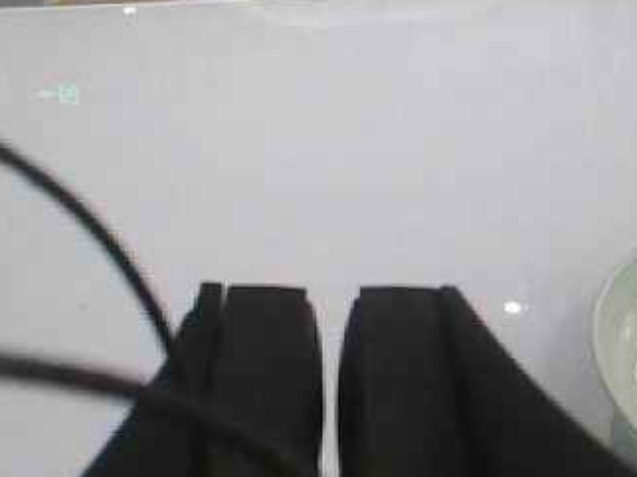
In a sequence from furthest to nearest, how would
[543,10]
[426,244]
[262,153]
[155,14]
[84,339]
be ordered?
[155,14] → [543,10] → [262,153] → [426,244] → [84,339]

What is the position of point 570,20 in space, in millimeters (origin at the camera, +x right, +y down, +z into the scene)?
(204, -175, 767)

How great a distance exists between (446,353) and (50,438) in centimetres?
31.9

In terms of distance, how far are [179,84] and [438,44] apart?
20.2 centimetres

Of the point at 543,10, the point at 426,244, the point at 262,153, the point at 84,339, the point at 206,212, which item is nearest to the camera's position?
the point at 84,339

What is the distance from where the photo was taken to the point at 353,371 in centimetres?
10.1

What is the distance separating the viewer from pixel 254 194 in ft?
1.804

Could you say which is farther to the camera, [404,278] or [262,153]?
[262,153]

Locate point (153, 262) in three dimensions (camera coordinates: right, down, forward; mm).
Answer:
(-83, 12, 496)

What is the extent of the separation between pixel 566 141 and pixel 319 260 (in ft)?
0.617

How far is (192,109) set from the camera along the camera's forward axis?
66.4 centimetres

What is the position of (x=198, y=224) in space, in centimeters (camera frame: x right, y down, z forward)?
(-6.5, -0.8, 52.6)

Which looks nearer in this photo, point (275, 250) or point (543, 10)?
point (275, 250)

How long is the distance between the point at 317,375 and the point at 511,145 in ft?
1.636

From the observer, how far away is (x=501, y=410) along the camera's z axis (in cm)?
8.5

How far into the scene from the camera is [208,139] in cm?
62.1

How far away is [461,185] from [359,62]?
213 millimetres

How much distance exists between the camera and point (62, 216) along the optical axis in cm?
54.4

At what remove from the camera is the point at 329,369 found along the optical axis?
1.336 feet

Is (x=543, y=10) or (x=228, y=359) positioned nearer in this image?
(x=228, y=359)

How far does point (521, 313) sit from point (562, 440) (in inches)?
14.12

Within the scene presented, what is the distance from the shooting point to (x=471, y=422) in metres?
0.087

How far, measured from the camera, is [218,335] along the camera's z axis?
0.337ft
